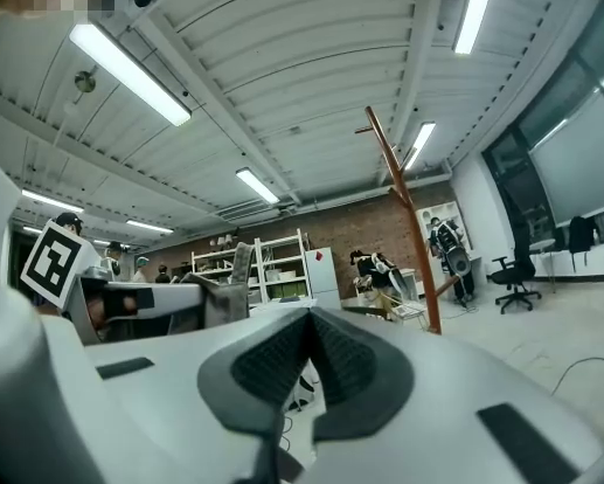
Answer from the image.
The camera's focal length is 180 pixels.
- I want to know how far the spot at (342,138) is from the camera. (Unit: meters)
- 2.17 metres
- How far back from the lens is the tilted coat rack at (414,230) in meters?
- 0.45 metres
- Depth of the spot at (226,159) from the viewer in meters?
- 2.23 metres
